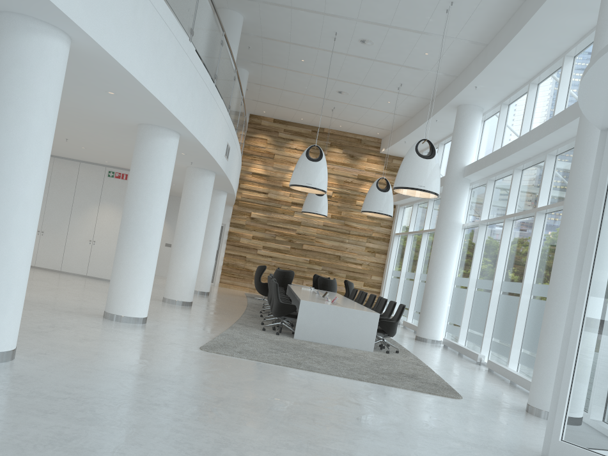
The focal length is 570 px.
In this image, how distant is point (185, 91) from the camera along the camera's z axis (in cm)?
834

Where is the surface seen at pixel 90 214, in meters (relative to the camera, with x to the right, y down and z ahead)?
(-5.78, -0.36, 15.43)

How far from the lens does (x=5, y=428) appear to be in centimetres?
356

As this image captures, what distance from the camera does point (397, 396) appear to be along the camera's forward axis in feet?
22.3

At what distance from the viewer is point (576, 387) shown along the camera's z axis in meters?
5.08

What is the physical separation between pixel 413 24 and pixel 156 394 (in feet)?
32.1

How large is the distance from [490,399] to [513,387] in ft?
5.55

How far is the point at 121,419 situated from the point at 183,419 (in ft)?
1.61

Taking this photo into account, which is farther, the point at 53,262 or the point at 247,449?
the point at 53,262

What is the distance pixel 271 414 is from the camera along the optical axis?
4980mm

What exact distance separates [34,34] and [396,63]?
10.6m

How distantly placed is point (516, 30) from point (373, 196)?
5.89 meters

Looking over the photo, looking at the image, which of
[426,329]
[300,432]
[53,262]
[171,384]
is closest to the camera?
[300,432]

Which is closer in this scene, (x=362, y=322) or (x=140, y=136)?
(x=140, y=136)

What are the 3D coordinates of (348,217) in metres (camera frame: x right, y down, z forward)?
(1.72, -0.40, 21.80)

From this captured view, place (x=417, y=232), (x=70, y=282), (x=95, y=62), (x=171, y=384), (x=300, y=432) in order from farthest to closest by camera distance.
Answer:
(x=417, y=232) > (x=70, y=282) > (x=95, y=62) > (x=171, y=384) > (x=300, y=432)

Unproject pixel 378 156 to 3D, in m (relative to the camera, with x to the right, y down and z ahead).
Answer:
(2.85, -2.72, 22.02)

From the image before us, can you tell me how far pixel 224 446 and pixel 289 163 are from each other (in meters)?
18.4

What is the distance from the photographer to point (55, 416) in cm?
394

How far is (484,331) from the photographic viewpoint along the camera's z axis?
12007 millimetres

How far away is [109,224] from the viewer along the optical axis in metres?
15.4

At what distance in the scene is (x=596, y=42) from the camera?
297 inches

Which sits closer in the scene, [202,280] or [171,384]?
[171,384]
